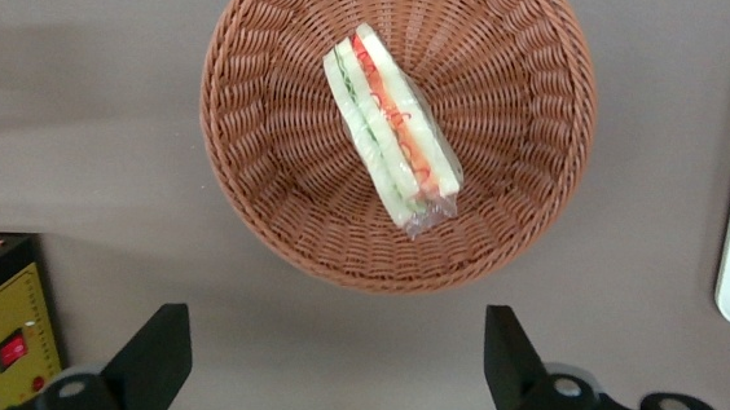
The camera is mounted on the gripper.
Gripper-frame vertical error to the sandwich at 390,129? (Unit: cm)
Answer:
up by 3.8 centimetres
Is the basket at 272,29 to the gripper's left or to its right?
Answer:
left
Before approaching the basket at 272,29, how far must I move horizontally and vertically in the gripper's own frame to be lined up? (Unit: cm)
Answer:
left by 6.9 centimetres / up by 10.8 centimetres
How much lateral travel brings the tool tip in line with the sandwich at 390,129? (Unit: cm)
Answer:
right by 2.1 centimetres
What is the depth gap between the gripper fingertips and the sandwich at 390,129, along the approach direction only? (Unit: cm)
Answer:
17.6 centimetres
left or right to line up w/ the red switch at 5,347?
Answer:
left
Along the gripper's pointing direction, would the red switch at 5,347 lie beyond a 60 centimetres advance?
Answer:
no
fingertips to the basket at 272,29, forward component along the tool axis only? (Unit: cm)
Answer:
24.8 centimetres
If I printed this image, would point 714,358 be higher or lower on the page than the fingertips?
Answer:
lower
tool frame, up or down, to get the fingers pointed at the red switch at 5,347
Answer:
down
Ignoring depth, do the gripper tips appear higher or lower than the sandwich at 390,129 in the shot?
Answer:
lower
